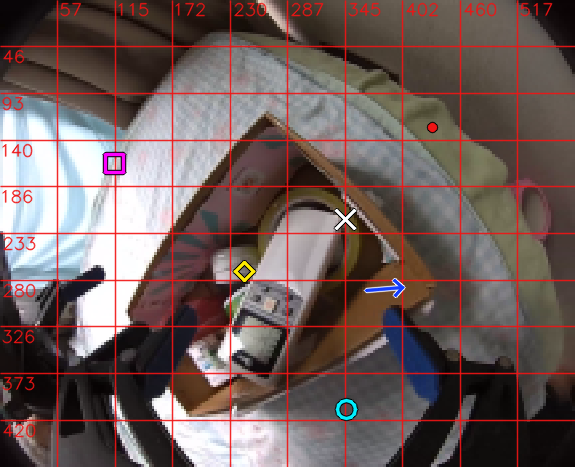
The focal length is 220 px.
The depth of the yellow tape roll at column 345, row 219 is 177 mm.
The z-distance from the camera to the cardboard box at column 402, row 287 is 127 mm.
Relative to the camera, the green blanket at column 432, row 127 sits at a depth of 178 mm.
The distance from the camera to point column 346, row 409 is 202 mm.
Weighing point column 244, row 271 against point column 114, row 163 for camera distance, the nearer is point column 244, row 271.
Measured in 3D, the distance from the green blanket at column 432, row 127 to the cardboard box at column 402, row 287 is 185 mm.
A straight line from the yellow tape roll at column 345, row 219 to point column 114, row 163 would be 601 mm long.
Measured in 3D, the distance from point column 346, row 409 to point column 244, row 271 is 205 mm.
